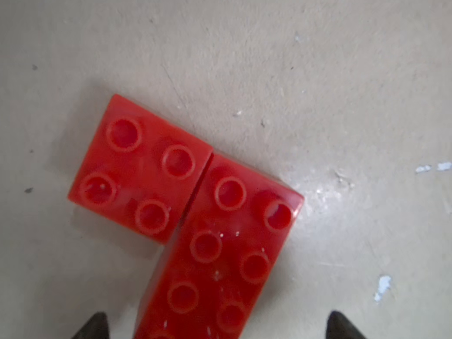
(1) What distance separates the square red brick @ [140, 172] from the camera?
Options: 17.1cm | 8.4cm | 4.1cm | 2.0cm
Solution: 8.4cm
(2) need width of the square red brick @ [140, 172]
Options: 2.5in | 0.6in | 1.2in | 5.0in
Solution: 1.2in
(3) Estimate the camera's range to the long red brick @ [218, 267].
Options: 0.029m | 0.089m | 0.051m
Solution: 0.089m
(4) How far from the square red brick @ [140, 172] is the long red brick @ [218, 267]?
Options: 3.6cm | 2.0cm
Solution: 3.6cm
